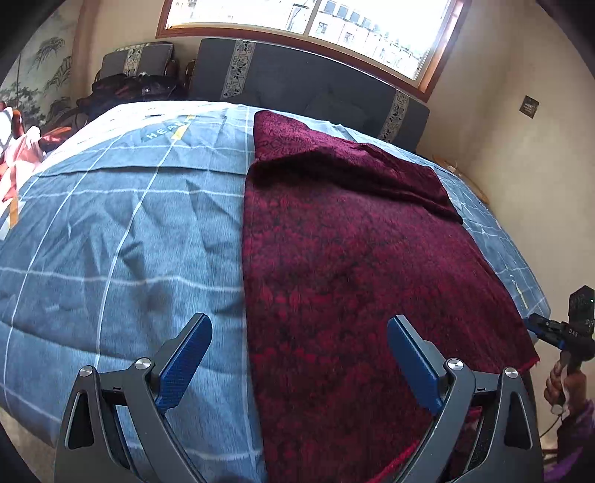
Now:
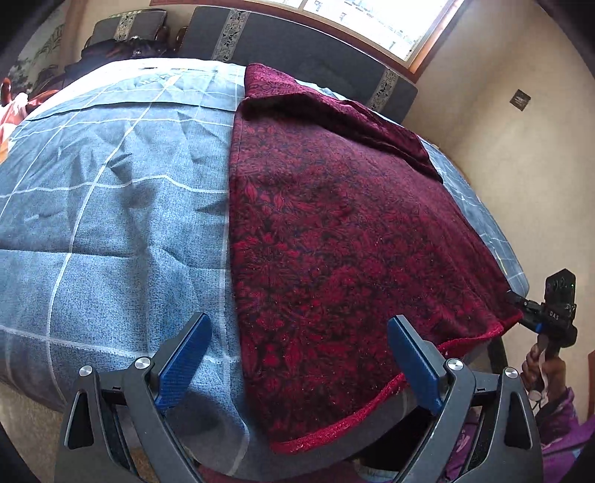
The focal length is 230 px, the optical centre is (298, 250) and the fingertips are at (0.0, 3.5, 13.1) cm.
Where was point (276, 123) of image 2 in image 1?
[290, 189]
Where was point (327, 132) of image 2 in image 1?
[343, 193]
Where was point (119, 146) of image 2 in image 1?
[128, 229]
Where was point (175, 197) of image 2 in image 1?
[191, 301]
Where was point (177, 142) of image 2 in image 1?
[187, 225]
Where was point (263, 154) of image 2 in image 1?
[277, 239]
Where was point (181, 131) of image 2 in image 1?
[191, 208]
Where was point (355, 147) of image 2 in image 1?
[373, 208]
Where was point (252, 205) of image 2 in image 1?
[268, 311]
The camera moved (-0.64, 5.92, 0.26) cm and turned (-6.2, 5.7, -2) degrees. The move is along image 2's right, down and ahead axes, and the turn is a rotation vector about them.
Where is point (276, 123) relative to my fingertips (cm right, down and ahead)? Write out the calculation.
In image 1: (290, 189)
Lens distortion: too large to triangulate
Estimated depth ~ 25.9 cm
Right of the camera ~ -2.8 cm
Down from the camera ~ -16.3 cm
Offset = (right, down, depth) - fingertips = (-2.8, -16.3, 25.9) - (0.0, 3.5, 13.1) = (-2.8, -19.8, 12.8) cm
Between the fingers? no
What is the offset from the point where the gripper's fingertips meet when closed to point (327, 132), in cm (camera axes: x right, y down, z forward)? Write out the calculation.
In image 1: (343, 193)
Lens distortion: too large to triangulate
Estimated depth ~ 28.7 cm
Right of the camera ~ 4.0 cm
Down from the camera ~ -16.5 cm
Offset = (right, down, depth) - fingertips = (4.0, -16.5, 28.7) - (0.0, 3.5, 13.1) = (4.0, -20.0, 15.6) cm
Between the fingers? no
